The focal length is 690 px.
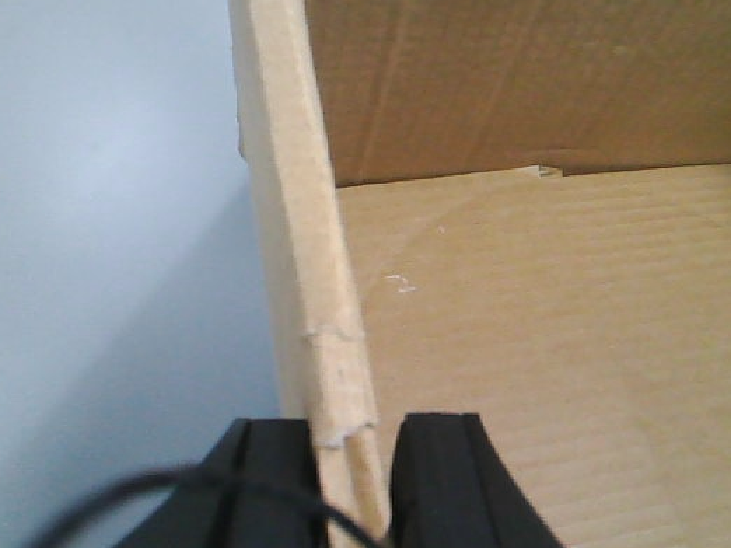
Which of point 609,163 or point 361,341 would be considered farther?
point 609,163

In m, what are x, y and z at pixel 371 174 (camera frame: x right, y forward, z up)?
(0.003, 0.341, 0.049)

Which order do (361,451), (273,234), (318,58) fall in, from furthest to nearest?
(318,58), (273,234), (361,451)

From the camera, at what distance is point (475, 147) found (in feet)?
1.115

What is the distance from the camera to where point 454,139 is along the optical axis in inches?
13.02

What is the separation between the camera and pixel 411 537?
0.082 metres

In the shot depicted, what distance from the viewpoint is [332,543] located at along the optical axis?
8.8cm

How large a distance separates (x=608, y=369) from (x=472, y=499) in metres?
0.258

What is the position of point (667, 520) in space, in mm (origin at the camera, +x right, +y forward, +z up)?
(127, 300, -104)

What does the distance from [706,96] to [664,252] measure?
78 millimetres

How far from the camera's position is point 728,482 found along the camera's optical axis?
12.24 inches

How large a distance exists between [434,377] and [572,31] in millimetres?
155

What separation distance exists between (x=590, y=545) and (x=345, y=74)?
21.4 centimetres

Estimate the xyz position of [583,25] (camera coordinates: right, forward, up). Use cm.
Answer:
(8.7, 28.1, 10.0)

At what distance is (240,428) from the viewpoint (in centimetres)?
10.6

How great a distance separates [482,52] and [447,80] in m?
0.019

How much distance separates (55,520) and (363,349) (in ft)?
0.774

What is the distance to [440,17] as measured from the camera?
0.853 ft

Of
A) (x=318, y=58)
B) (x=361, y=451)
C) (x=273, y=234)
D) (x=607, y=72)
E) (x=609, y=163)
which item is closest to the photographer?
(x=361, y=451)

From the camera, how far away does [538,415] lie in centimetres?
30.9

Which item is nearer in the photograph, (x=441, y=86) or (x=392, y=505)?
(x=392, y=505)

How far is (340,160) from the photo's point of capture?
1.074ft

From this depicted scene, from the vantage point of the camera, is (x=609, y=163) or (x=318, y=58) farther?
(x=609, y=163)
